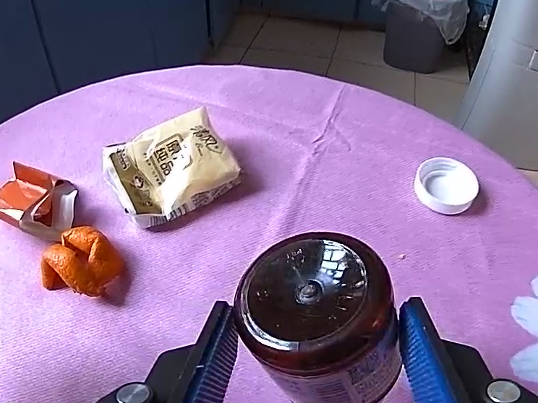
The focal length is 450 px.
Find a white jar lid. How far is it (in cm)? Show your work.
Position in the image: (447, 184)
Edges: (415, 171), (474, 200)
Apparent span = sqrt((474 - 415)**2 + (200 - 171)**2) = 66 px
True span ~ 4.2 cm
Distance from the camera = focal length * true span / apparent span = 450 * 4.2 / 66 = 28.6 cm
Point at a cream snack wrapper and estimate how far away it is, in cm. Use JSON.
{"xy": [173, 168], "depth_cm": 25.1}
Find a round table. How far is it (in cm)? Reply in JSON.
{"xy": [288, 139], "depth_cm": 30.5}
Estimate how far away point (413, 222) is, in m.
0.262
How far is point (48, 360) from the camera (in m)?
0.186
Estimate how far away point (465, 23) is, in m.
1.393
